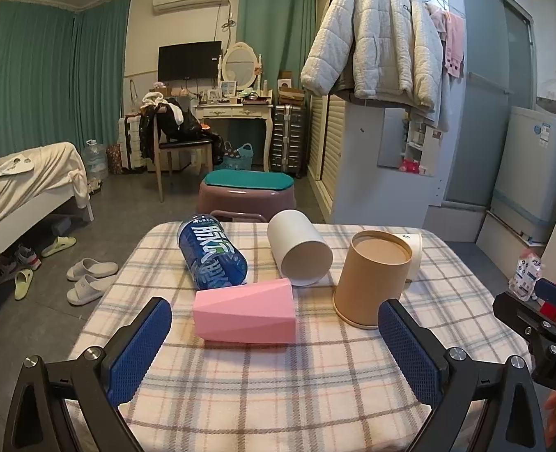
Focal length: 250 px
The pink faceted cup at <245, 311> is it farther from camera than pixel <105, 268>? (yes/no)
No.

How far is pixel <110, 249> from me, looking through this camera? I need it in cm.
120.1 cm.

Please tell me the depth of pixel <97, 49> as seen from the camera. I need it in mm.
2042 mm.

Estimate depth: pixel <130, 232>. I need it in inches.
54.2 in.

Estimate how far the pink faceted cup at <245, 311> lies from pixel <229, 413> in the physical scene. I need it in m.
0.096 m.

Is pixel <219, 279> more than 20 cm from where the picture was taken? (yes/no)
Yes.

